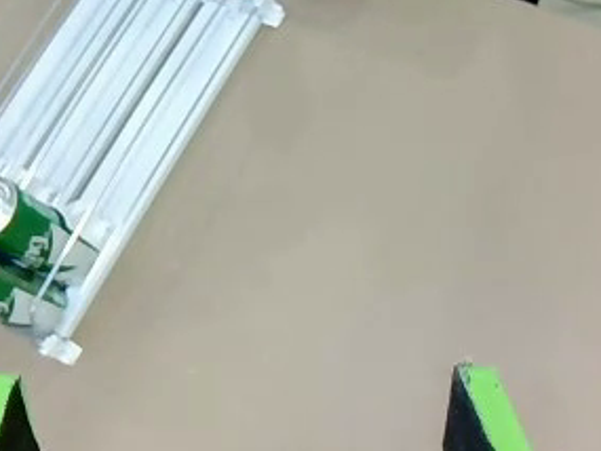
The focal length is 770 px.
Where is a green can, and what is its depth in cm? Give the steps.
Pixel: (24, 230)
Edges: (9, 261), (44, 206)
Size in pixels = √((44 - 9)² + (261 - 206)²) = 65 px
True size ≈ 5.1 cm
Depth = focal length × true size / size in pixels = 770 × 5.1 / 65 = 60.4 cm
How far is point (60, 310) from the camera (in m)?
0.636
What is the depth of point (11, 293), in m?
0.574
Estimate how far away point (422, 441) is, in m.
0.525
